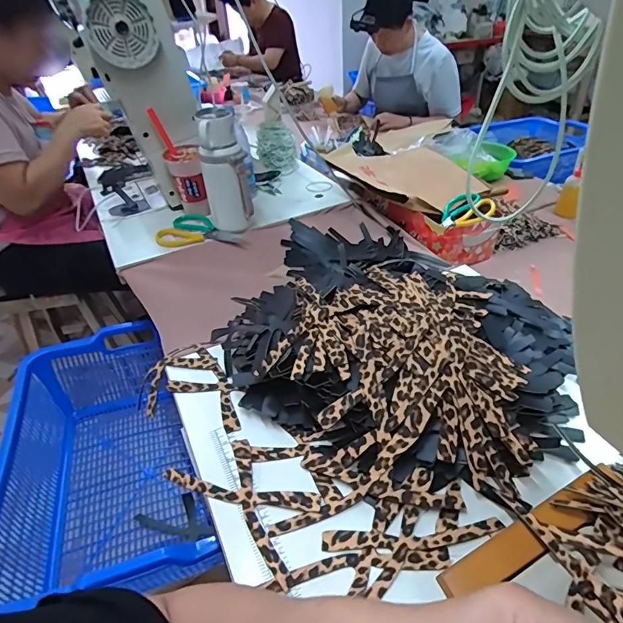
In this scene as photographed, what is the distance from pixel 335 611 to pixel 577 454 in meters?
0.35

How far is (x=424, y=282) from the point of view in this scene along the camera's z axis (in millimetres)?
602

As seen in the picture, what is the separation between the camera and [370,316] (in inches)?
21.33

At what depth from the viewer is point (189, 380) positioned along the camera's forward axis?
0.59 meters

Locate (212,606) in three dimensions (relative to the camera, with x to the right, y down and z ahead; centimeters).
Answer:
(-6.9, 20.7, 31.0)

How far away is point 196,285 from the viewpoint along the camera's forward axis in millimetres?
826

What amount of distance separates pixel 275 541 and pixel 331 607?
0.564 feet

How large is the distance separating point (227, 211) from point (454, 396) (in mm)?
623

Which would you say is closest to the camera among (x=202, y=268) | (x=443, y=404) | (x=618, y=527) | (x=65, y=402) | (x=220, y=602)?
(x=220, y=602)

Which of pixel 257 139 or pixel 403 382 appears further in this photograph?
pixel 257 139

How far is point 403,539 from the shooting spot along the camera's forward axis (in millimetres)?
404

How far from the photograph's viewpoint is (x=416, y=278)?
606 millimetres

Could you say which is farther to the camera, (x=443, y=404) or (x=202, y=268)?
(x=202, y=268)

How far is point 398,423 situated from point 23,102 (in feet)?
4.35

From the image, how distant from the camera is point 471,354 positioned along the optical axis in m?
0.48

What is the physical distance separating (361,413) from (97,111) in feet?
3.59

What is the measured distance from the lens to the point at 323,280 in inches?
26.92

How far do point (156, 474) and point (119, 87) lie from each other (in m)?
0.74

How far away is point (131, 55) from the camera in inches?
31.39

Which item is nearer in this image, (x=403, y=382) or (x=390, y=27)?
(x=403, y=382)

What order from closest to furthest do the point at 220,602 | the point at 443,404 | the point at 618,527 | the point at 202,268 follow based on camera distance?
1. the point at 220,602
2. the point at 618,527
3. the point at 443,404
4. the point at 202,268

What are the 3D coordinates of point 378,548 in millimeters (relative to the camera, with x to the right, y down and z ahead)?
(62, 219, 401)

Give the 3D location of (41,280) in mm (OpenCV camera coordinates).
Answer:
(-725, -83, 1242)
